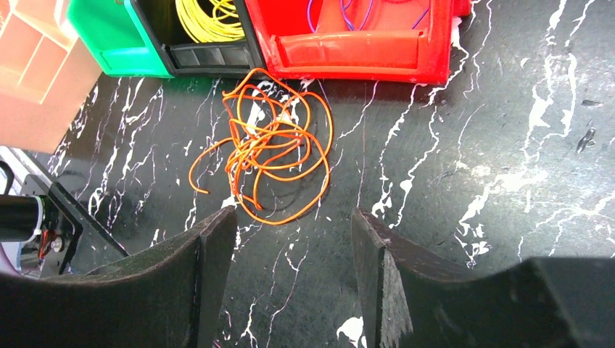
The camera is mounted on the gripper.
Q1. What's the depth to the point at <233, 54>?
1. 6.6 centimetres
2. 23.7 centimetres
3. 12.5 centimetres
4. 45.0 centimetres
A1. 2

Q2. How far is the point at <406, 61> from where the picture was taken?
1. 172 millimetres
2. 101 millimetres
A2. 1

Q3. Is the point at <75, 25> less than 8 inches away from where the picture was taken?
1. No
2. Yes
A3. 1

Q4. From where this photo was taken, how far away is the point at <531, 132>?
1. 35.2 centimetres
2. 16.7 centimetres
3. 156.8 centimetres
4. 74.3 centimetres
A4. 2

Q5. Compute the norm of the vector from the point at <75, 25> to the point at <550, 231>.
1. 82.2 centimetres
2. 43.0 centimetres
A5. 2

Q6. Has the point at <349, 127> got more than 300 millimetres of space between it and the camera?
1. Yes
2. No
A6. 2

